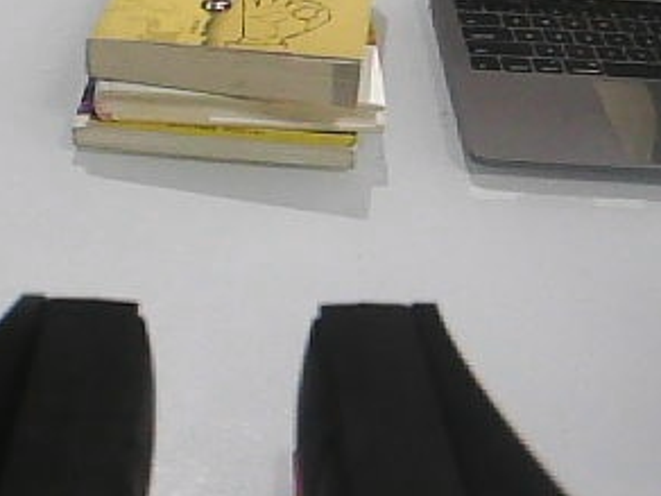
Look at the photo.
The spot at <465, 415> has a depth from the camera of 3.8 inches.
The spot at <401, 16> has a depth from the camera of 28.8 inches.
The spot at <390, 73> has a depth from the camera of 26.6 inches.
